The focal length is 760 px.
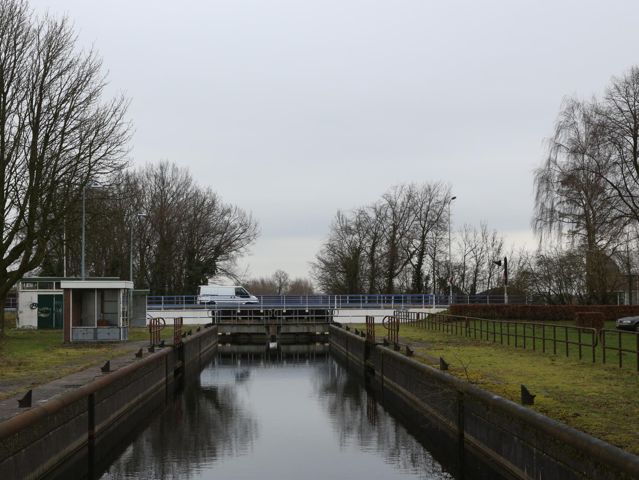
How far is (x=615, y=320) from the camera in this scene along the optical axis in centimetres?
4675

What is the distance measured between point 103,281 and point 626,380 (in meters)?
19.7

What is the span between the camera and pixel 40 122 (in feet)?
103

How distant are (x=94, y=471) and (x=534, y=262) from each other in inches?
2021

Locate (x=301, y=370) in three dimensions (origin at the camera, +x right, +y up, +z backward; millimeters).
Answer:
(-784, -5660, -32692)

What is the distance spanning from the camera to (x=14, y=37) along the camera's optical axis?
3100cm

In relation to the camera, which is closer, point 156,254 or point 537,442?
point 537,442

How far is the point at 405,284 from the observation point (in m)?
71.3

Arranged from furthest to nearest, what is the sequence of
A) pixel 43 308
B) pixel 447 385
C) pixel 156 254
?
pixel 156 254
pixel 43 308
pixel 447 385

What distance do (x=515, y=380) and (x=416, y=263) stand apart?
5456 cm

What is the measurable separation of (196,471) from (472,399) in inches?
213

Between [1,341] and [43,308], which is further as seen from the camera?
[43,308]

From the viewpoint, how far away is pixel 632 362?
20.7m

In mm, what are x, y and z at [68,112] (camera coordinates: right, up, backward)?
(-10632, 5398, -31495)

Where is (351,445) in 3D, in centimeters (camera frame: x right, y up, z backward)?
(67, -438, -1619)

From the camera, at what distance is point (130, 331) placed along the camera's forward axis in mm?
38115

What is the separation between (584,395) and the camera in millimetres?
14005

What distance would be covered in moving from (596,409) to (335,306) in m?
47.6

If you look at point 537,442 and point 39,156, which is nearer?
point 537,442

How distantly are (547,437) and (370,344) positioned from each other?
19448 mm

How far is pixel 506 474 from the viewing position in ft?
40.9

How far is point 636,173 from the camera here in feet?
131

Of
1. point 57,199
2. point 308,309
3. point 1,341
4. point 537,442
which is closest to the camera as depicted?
point 537,442
